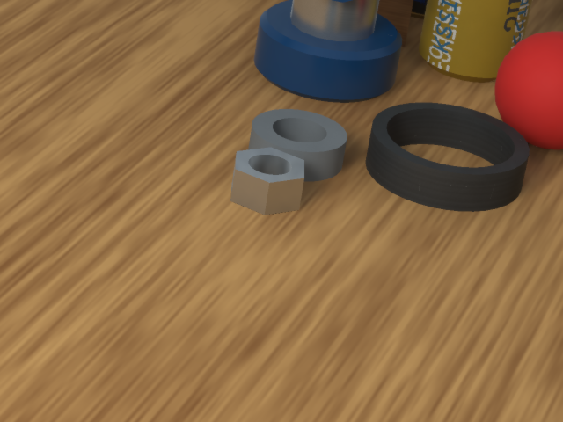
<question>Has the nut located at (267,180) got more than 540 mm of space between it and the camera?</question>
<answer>yes</answer>
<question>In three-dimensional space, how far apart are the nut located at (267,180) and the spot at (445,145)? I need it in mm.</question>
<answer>162 mm</answer>
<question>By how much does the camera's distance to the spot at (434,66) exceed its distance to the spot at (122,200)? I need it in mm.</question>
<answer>214 mm</answer>
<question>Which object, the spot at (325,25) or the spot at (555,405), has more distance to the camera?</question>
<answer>the spot at (325,25)</answer>
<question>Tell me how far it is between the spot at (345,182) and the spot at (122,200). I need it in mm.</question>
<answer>136 mm</answer>
